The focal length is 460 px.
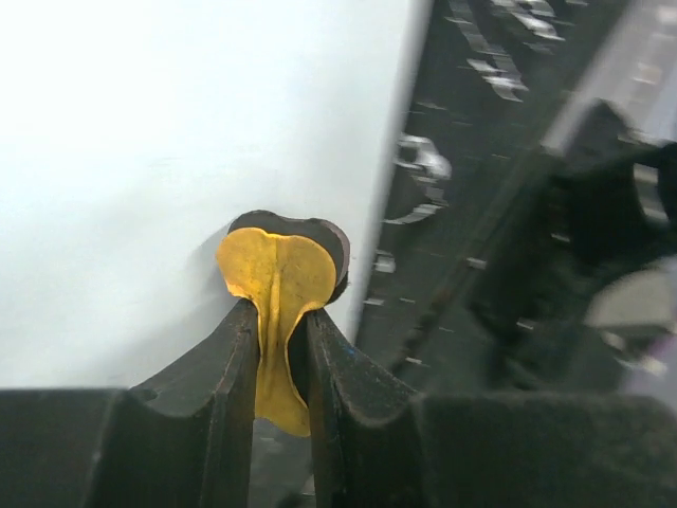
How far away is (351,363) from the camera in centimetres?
9.4

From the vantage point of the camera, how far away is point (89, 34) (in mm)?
195

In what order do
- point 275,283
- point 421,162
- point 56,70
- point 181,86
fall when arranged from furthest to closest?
point 421,162
point 181,86
point 56,70
point 275,283

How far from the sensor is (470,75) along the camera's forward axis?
304mm

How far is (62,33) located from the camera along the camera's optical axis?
0.190 meters

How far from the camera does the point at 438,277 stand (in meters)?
0.263

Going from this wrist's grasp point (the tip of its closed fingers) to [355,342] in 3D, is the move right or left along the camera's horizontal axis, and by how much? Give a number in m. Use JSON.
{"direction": "right", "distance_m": 0.028}

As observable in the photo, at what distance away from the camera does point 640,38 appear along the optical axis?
39.7 cm

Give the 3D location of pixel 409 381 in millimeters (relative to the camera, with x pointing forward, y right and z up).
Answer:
(242, 36, -66)

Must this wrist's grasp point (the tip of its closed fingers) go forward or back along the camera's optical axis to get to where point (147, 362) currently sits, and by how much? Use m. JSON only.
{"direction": "forward", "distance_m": 0.037}

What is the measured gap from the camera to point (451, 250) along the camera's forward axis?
0.271 meters

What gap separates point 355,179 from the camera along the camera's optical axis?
0.249 m

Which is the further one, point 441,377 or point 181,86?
point 441,377

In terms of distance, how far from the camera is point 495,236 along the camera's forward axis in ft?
0.935

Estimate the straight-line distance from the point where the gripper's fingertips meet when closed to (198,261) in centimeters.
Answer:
7.1

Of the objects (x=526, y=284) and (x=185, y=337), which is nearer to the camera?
(x=185, y=337)

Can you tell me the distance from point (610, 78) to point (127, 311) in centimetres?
38.2

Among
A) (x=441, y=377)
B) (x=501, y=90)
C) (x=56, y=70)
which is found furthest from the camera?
(x=501, y=90)

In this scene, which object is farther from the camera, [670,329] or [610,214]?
[670,329]

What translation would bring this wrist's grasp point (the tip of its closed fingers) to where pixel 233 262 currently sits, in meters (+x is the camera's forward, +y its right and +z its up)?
(-0.021, -0.010, 0.017)

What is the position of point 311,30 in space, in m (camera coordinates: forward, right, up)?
(0.249, -0.015, 0.122)

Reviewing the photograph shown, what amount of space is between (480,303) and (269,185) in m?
0.137

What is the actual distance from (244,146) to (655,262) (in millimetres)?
226

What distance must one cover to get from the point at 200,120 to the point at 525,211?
0.669ft

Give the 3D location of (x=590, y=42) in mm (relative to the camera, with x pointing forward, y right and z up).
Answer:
(370, 191, 161)

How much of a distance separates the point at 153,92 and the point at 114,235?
0.231 ft

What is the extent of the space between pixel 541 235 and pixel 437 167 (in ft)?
0.263
